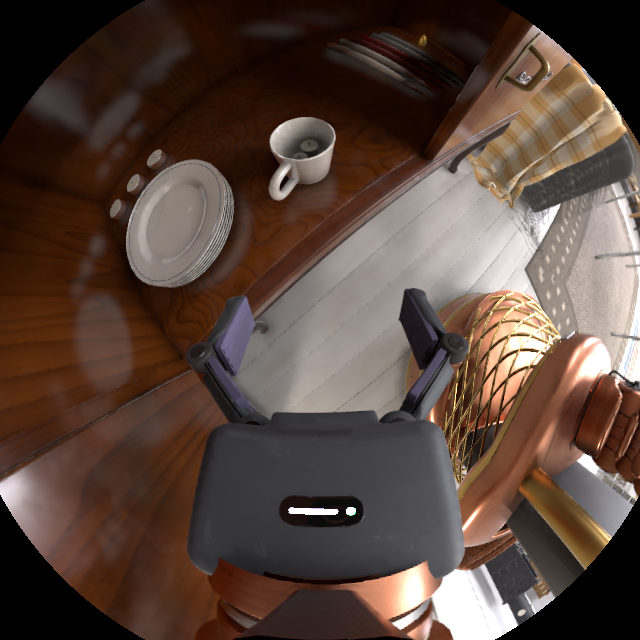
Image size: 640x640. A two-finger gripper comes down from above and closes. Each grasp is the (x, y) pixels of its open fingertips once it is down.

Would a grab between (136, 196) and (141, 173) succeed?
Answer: Yes

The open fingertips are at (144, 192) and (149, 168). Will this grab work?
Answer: No

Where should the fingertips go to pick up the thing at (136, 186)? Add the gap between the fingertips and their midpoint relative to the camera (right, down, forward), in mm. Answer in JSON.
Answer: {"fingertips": [[129, 199], [145, 172]], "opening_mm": 59, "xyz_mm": [-337, -248, 251]}

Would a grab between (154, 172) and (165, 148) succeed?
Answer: Yes

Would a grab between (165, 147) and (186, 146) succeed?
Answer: No

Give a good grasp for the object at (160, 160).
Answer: [[148, 173], [168, 148]]

